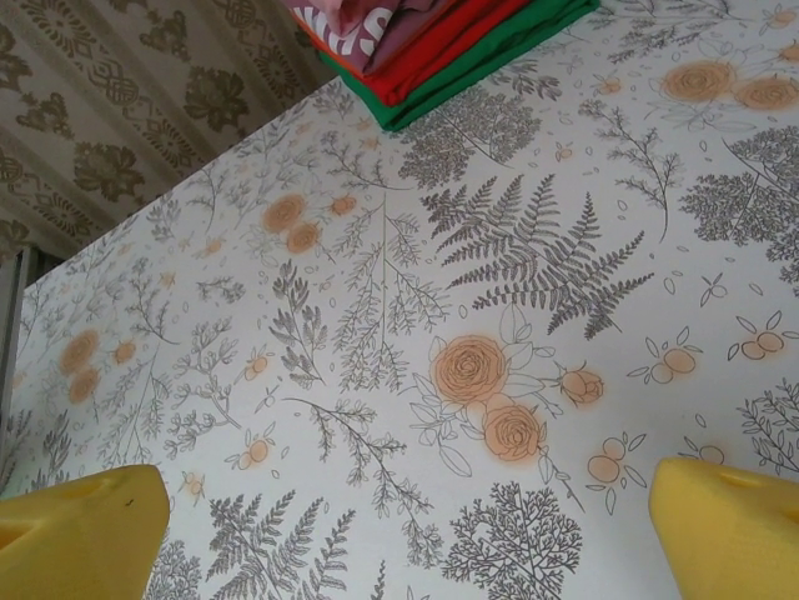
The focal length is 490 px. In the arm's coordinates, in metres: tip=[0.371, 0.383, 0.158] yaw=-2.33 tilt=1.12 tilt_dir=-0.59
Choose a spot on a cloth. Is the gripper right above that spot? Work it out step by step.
Cloth: pixel (542, 18)
Going straight down, the gripper lands at: (523, 578)
Gap right in the image: about 0.083 m
Gap up in the image: about 0.373 m
Image right, in the arm's axes = (cos(yaw), sin(yaw)) = (cos(-2.33), sin(-2.33)) = (-0.688, -0.725)
Image up, in the arm's axes = (-sin(yaw), cos(yaw)) = (0.725, -0.688)
Move = gap right * image right + gap up * image up = 0.083 * (-0.688, -0.725) + 0.373 * (0.725, -0.688) = (0.213, -0.317) m
Target = tip + move = (0.371, 0.383) + (0.213, -0.317) = (0.584, 0.066) m
Distance to move = sqrt(0.213^2 + (-0.317)^2) = 0.382 m
Lined up (within 0.02 m)? 0.382 >= 0.02, so no
